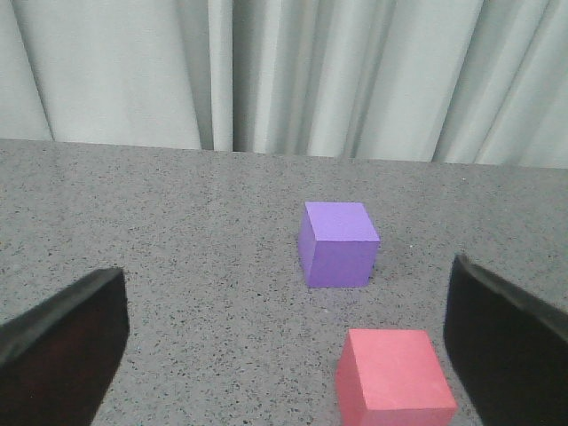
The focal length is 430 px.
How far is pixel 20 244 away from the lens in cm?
42.9

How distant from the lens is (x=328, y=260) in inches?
15.82

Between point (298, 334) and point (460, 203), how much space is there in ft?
1.048

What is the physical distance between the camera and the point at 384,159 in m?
0.677

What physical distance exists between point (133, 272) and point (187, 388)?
0.135 m

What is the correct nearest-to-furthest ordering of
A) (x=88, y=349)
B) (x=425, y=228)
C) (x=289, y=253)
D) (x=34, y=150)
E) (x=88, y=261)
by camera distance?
1. (x=88, y=349)
2. (x=88, y=261)
3. (x=289, y=253)
4. (x=425, y=228)
5. (x=34, y=150)

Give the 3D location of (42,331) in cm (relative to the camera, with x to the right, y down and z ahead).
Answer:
(-3.7, 2.1, 6.7)

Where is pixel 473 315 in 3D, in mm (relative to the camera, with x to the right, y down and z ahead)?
(37, 24, 87)

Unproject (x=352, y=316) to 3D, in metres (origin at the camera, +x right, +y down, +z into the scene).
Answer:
(0.062, 0.112, 0.397)

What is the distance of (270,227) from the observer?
49.2 centimetres

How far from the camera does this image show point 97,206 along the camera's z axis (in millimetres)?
491

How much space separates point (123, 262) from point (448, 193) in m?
0.423

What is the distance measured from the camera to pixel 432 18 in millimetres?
559

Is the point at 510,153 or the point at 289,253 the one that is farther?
the point at 510,153

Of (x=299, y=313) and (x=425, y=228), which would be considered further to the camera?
(x=425, y=228)

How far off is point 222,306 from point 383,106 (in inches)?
15.45

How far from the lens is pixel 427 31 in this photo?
22.37 inches

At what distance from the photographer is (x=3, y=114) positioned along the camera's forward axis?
0.566m

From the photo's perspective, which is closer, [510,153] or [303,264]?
[303,264]

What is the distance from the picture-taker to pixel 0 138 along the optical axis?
584mm

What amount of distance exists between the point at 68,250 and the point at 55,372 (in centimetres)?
40.0

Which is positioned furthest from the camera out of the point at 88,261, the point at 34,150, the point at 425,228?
the point at 34,150

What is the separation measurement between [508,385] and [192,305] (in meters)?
0.341
